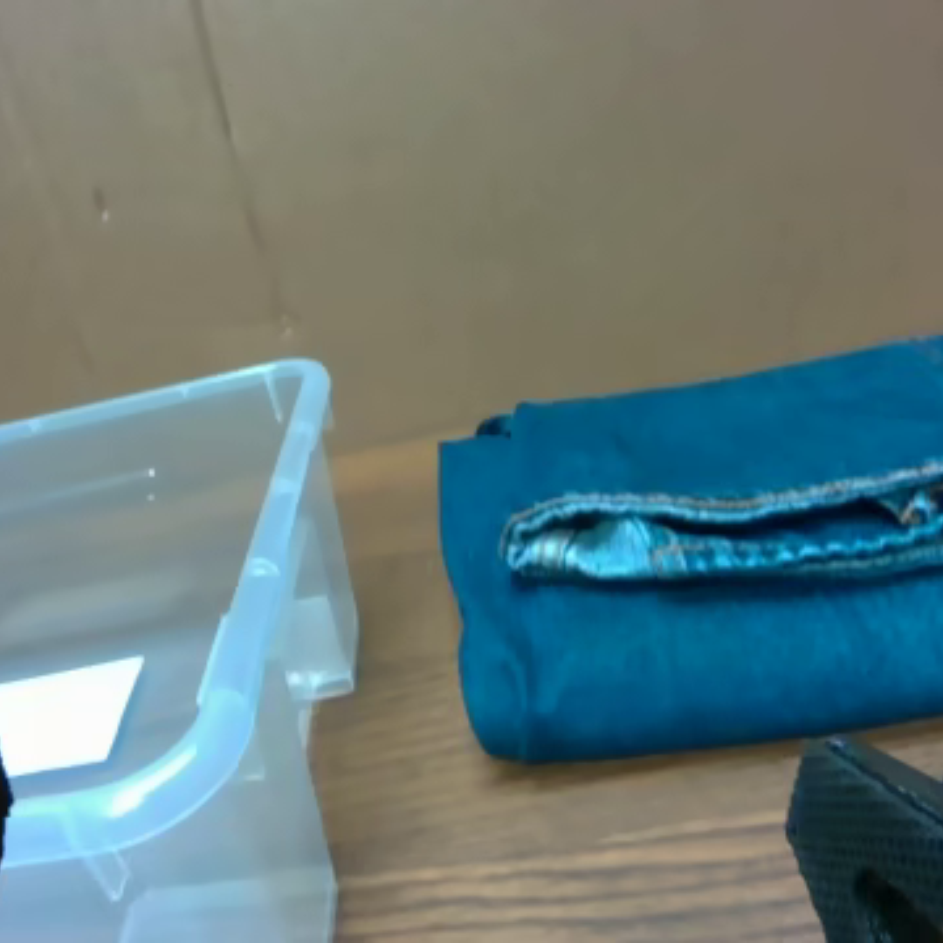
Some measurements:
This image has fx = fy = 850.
Prompt: If an object at the centre and the jeans at pixel (886, 535) were listed from right to left, would the jeans at pixel (886, 535) be listed before or after the centre object?
Response: Before.

Prompt: Looking at a transparency of this image from its reverse side, is the container at pixel (53, 580) to the right or left?
Response: Right.

